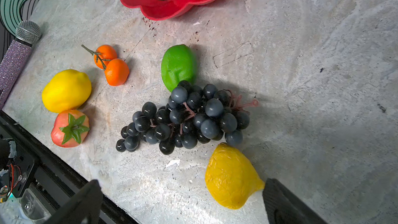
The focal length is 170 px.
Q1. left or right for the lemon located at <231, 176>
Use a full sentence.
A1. To center on the lemon located at <231, 176>, the arm must translate right.

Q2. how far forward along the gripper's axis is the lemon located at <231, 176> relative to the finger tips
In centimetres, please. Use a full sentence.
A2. The gripper's remaining advance to be level with the lemon located at <231, 176> is 5 cm.

